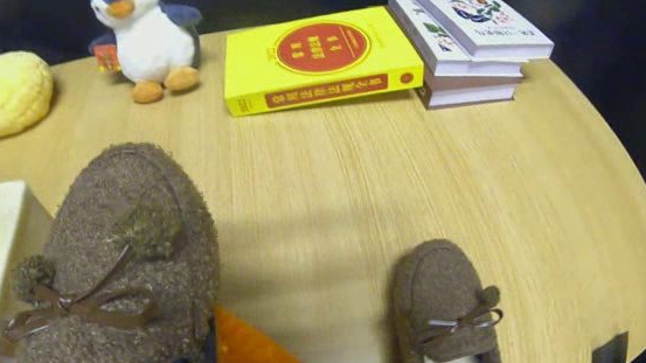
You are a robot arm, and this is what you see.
the bow at <447, 339> depth value (m) = 0.24
point <515, 225> camera depth (m) = 0.40
3D dist the round light wooden table at <345, 210> to the cover at <321, 58> (m) = 0.24
which farther point <111, 330> vs the cover at <321, 58> = cover at <321, 58>
the round yellow bun-like toy at <7, 92> distance to camera (m) = 0.42
point <270, 163> camera depth (m) = 0.45
lens-to-round light wooden table at <345, 210> distance (m) = 0.41
depth of point <113, 270> (m) = 0.10
